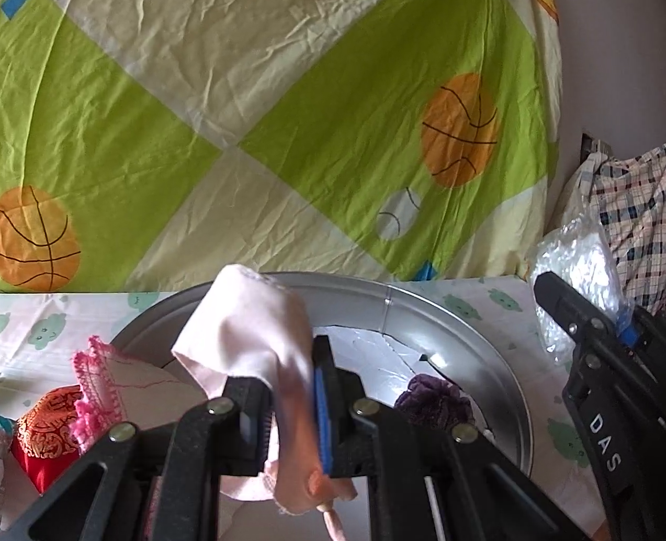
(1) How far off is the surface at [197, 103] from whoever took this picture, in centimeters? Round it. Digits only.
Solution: 26
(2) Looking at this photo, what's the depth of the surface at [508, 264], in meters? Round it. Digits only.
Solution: 0.49
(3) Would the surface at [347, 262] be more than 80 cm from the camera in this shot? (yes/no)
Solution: no
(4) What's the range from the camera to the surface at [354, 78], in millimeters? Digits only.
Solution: 308
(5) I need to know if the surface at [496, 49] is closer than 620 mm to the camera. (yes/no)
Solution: yes
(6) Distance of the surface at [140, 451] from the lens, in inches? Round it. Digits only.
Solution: 2
